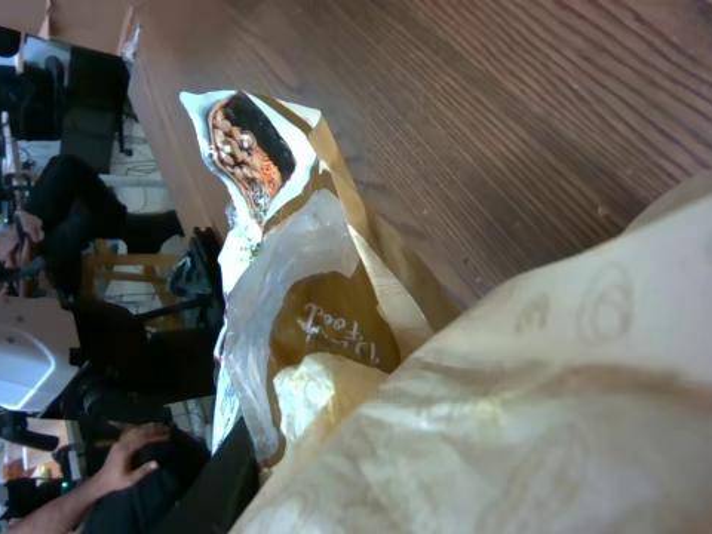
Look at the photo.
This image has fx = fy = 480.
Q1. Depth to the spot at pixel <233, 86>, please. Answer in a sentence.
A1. I'd say 49.8 cm.

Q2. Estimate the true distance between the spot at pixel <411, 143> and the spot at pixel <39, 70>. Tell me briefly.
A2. Roughly 543.1 cm.

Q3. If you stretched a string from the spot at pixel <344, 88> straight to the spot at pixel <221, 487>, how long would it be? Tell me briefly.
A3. 32.5 cm

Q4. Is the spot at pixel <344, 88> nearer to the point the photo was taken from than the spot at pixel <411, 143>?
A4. No

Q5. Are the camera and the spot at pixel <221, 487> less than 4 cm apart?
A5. No

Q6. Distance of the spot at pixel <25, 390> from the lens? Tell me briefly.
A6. About 34.2 cm.

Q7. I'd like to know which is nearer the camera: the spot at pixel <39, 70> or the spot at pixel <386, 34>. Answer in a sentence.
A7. The spot at pixel <386, 34> is closer to the camera.

